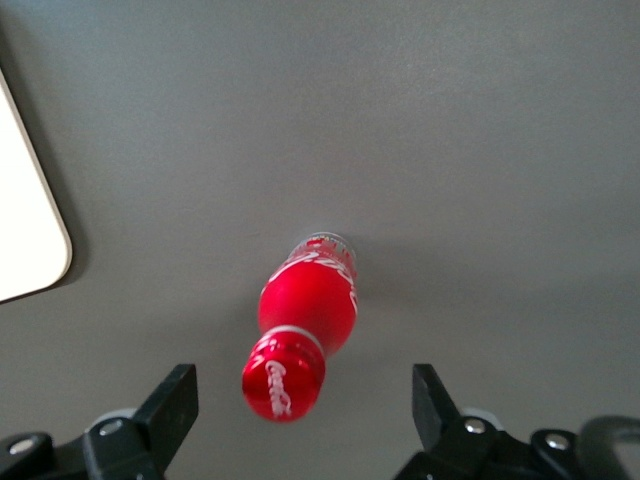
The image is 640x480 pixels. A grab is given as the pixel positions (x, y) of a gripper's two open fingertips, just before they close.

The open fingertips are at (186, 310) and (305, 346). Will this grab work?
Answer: No

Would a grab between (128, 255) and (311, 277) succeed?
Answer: No

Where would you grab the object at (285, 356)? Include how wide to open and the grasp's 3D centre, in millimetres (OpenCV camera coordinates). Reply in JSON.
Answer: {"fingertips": [[232, 329], [350, 366]], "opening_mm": 49, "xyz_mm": [-13, 42, 152]}

